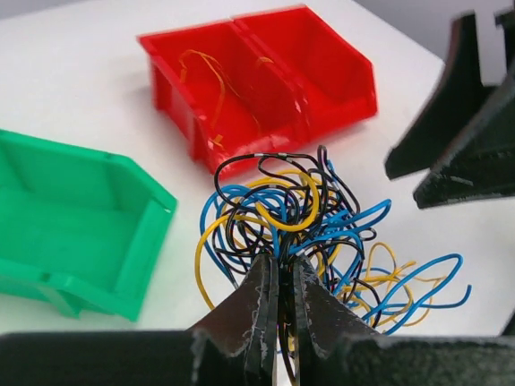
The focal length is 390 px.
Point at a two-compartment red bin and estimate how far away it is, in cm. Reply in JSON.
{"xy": [263, 81], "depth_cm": 46.2}
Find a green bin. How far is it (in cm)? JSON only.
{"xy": [39, 215], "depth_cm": 36.4}
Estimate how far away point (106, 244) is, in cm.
36.3
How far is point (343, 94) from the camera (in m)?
0.538
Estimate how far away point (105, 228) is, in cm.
37.1
